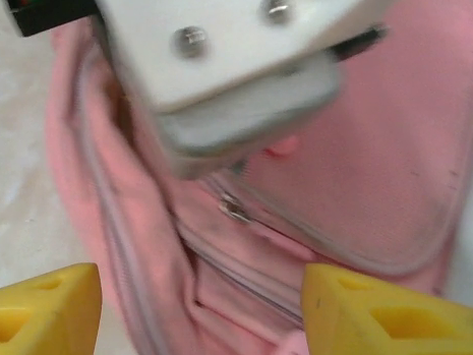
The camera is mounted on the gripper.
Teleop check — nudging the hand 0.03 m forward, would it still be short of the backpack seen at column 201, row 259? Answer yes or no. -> yes
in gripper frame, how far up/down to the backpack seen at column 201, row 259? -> 0.052 m down
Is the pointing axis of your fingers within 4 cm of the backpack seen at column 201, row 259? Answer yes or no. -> no
